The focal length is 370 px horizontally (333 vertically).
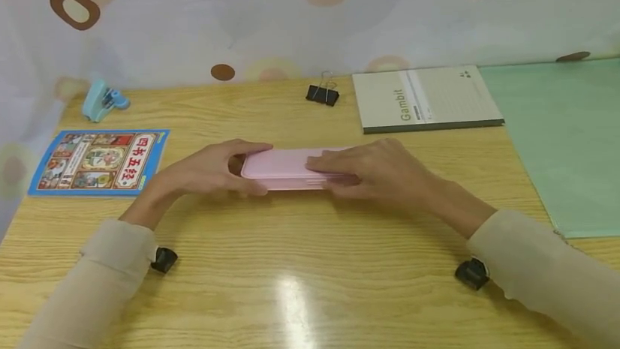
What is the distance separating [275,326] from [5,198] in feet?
1.66

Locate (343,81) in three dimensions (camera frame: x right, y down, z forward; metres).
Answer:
(0.058, -0.182, 0.654)

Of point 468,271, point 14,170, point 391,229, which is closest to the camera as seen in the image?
point 468,271

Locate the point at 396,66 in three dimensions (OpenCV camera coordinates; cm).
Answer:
(14.9, -20.8, 65.2)

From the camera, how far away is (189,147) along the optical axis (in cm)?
59.5

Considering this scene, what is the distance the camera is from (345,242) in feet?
1.66

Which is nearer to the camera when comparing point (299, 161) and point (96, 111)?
point (299, 161)

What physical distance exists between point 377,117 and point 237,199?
10.36 inches

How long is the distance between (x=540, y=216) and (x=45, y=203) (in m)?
0.70

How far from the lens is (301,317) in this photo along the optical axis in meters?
0.45

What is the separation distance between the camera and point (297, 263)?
0.49 metres

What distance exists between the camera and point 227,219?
526mm

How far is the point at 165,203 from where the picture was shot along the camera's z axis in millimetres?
442

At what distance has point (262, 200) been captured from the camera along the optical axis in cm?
53.8

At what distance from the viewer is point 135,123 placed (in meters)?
0.64

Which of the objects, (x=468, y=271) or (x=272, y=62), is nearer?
(x=468, y=271)

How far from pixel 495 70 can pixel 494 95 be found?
7.3cm

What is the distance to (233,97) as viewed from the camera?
65.5 centimetres

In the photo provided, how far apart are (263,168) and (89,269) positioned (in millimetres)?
244

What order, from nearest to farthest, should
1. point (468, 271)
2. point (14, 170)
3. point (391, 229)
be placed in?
1. point (468, 271)
2. point (391, 229)
3. point (14, 170)

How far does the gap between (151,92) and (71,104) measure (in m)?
0.15

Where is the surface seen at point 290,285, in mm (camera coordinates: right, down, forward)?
(-25, 151, 472)

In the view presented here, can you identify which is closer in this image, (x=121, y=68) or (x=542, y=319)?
(x=542, y=319)
